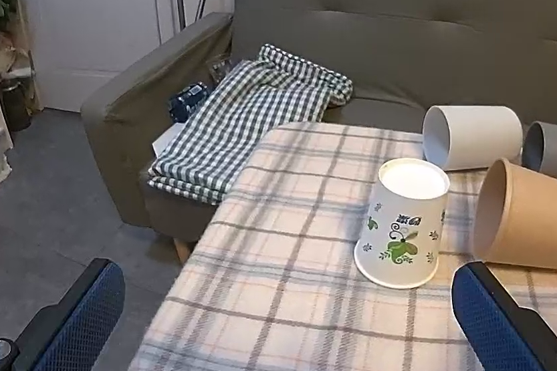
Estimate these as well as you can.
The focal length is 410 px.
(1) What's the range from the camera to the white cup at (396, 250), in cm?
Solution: 28.7 centimeters
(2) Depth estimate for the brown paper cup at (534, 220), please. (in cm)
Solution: 26.8 centimeters
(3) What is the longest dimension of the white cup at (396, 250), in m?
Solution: 0.101 meters
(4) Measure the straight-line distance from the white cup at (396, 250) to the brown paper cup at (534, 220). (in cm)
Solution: 11.1 centimeters
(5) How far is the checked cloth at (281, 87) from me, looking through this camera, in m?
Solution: 0.999 meters
